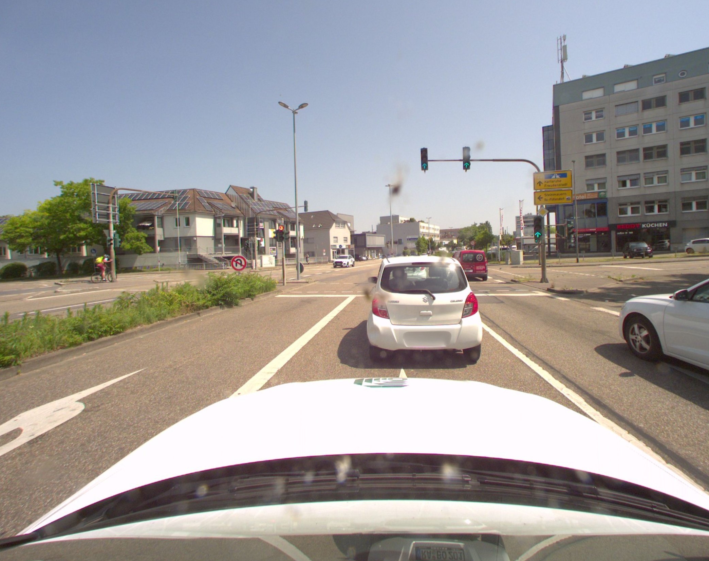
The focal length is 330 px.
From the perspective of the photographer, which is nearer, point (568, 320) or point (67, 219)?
point (568, 320)

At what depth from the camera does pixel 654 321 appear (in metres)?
4.23

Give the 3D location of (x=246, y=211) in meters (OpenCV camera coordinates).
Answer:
(-16.92, -10.87, 52.42)

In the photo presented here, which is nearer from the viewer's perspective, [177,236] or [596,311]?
[596,311]

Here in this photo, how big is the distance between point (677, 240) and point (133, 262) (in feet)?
225

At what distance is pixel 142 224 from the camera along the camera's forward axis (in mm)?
45291

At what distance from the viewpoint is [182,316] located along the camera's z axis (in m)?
8.46

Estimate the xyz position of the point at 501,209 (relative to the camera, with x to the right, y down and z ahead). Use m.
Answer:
(19.66, -9.30, 42.05)

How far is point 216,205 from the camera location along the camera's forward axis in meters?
49.0

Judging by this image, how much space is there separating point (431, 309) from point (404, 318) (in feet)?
1.30

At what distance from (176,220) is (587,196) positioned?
2097 inches

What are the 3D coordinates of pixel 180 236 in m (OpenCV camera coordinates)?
(-23.68, -6.07, 46.29)

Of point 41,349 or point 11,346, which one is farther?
point 41,349

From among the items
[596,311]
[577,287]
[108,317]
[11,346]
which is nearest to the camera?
[11,346]

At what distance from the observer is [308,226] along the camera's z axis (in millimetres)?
79248

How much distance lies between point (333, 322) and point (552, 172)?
14263 mm

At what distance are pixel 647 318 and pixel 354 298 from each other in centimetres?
855

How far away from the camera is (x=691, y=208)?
3500 centimetres

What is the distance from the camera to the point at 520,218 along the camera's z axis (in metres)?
36.1

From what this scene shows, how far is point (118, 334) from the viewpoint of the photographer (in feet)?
21.5

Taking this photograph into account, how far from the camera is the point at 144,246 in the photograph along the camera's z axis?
139ft

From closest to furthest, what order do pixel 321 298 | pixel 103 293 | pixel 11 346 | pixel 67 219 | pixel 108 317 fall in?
pixel 11 346
pixel 108 317
pixel 321 298
pixel 103 293
pixel 67 219

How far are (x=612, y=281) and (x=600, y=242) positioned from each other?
34.0 metres
